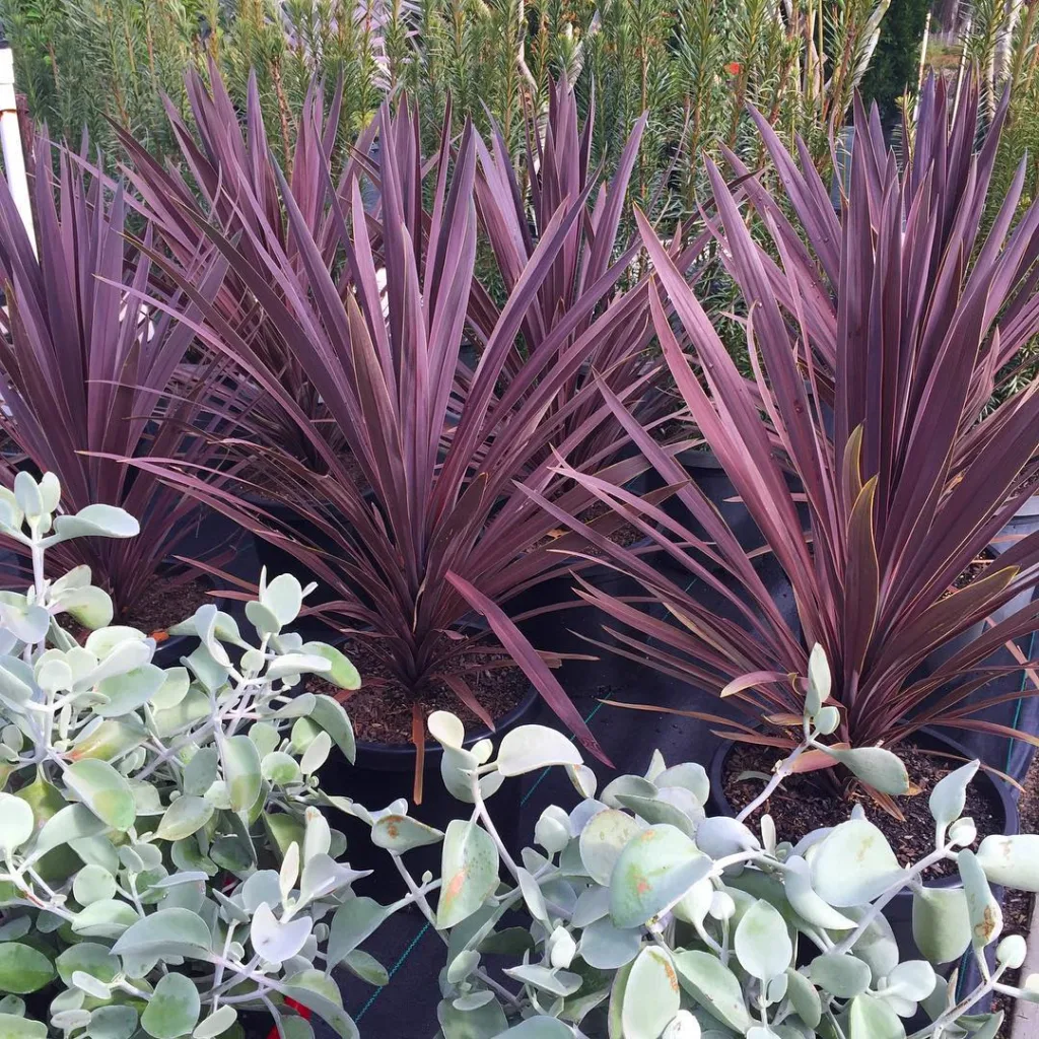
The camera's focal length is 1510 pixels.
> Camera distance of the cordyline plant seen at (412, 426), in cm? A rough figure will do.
149 centimeters
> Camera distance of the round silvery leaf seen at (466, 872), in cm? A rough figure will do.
103 centimeters
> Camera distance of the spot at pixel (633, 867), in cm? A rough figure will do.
96 centimeters
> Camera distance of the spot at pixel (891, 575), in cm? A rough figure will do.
137 centimeters
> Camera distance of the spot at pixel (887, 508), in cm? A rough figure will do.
141 centimeters
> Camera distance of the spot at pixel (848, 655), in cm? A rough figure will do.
136 centimeters
